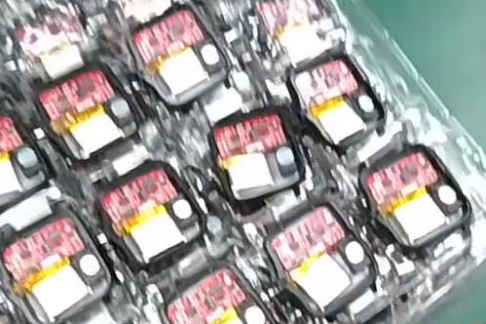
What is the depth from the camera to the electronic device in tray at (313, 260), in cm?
27.7
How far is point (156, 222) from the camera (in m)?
0.275
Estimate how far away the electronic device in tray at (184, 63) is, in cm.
30.1
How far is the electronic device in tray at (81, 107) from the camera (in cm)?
29.2
